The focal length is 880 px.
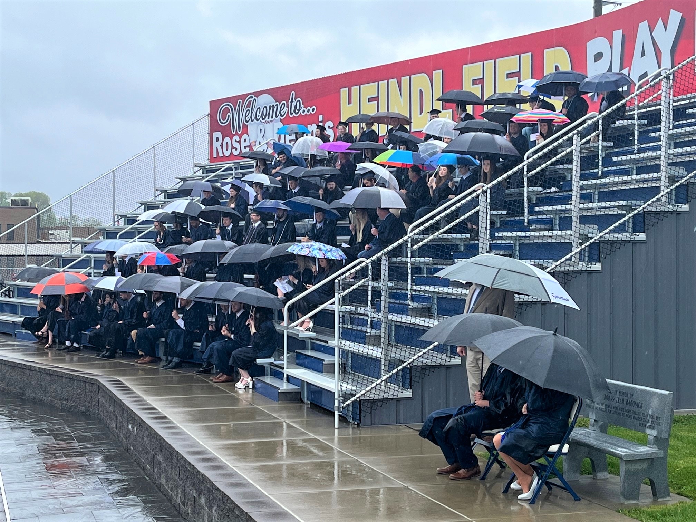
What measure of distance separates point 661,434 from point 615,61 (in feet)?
38.3

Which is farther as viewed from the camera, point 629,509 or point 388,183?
point 388,183

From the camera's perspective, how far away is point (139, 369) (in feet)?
46.9

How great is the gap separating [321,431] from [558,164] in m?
4.89

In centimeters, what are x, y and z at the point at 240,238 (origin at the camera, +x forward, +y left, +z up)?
(1581, 193, 40)

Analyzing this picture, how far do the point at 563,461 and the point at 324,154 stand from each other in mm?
11368

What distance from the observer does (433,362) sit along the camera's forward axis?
9.85 metres

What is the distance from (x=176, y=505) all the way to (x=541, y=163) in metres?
6.54

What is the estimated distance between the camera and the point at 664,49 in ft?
52.5

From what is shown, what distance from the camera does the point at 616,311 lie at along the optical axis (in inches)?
406

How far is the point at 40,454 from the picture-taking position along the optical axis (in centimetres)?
1088

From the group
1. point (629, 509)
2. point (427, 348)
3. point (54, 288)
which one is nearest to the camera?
point (629, 509)

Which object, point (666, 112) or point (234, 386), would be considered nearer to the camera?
point (666, 112)

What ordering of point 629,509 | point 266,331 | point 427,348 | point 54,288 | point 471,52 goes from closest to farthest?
point 629,509 < point 427,348 < point 266,331 < point 54,288 < point 471,52

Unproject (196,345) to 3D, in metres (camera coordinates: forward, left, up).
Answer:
(14.34, 2.47, -1.37)

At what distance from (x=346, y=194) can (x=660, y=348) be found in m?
5.06

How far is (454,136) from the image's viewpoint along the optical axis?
15609 millimetres

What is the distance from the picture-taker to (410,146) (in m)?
16.1

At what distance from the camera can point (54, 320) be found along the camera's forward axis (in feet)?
57.5

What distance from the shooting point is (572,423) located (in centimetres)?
675

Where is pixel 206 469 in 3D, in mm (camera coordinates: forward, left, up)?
(7691, 1229, -1813)

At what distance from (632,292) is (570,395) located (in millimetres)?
4010

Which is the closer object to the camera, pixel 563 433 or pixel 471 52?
pixel 563 433
